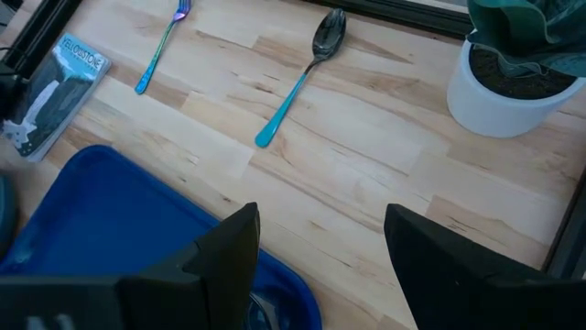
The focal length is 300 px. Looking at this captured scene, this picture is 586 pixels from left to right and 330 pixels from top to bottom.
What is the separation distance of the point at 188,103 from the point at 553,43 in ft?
1.379

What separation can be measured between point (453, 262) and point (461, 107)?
284mm

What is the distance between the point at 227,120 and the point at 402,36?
0.257 metres

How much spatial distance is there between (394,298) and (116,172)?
41.9 cm

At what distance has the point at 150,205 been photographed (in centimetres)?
41.5

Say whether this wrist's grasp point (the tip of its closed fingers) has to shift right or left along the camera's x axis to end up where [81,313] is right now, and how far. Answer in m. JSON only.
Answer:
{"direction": "left", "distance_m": 0.037}

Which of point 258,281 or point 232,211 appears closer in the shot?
point 258,281

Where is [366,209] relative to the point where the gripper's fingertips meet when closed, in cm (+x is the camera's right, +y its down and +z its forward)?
(6.6, 2.7, 22.3)

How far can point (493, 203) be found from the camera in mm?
297

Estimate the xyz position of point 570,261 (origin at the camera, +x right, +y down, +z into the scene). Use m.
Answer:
(0.237, 0.081, 0.257)

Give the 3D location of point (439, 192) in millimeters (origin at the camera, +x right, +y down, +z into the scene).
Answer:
(150, 26, 315)

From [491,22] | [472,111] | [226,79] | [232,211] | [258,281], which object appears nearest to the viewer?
[491,22]

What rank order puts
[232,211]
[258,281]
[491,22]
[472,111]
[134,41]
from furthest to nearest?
[134,41] > [232,211] > [258,281] > [472,111] > [491,22]

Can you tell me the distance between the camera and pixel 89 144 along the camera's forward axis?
19.14 inches

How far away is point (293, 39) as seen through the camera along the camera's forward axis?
42.6 centimetres

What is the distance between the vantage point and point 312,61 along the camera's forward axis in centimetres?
40.2

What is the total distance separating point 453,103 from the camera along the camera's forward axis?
318 millimetres

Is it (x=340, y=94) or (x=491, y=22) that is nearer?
(x=491, y=22)

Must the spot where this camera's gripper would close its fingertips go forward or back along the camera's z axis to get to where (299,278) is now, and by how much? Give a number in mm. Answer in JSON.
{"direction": "forward", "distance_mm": 206}

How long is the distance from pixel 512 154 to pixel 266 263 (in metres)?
0.285

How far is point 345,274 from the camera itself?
31.9cm

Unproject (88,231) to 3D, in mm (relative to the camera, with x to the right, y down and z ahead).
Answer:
(-308, 93, 434)

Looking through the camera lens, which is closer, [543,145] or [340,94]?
[543,145]

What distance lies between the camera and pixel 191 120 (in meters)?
0.438

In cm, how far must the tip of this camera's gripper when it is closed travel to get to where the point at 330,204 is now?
23.8

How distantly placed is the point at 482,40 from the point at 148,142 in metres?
0.434

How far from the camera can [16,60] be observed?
60.1cm
